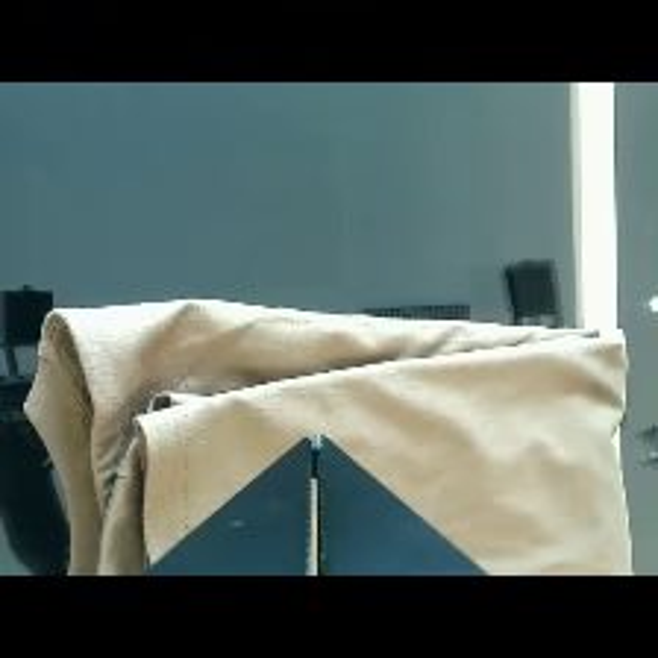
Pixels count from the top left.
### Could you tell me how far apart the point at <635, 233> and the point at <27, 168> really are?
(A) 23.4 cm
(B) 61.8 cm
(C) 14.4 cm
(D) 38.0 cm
D

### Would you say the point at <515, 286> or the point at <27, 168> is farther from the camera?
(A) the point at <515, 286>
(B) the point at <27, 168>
A

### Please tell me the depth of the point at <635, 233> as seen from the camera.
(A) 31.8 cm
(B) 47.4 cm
B

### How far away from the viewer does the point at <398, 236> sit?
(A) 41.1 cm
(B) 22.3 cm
A

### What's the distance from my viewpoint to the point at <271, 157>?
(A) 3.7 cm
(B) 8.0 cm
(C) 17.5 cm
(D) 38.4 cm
D

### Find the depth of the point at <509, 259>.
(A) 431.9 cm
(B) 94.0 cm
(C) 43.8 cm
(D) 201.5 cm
C

